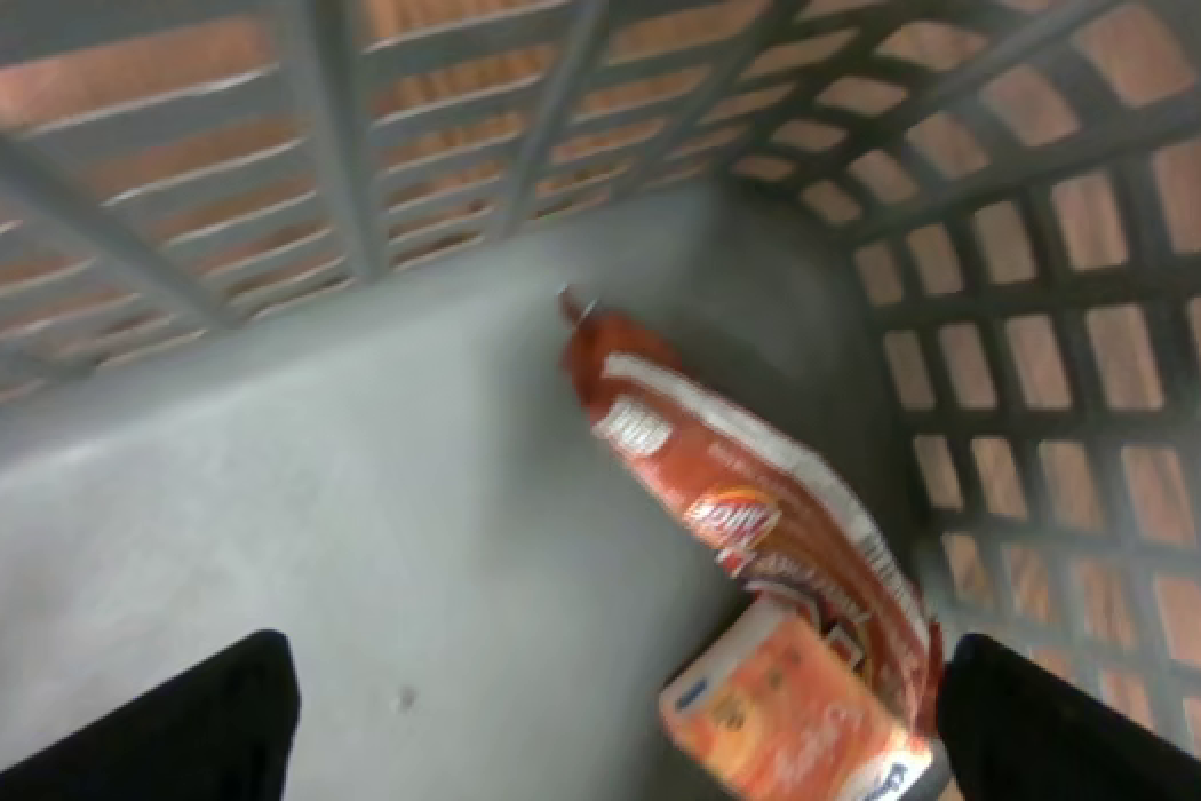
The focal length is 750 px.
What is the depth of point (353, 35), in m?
0.084
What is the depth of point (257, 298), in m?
0.170
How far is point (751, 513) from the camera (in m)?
0.227
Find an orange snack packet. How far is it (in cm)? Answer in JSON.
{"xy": [742, 484], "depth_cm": 21.9}
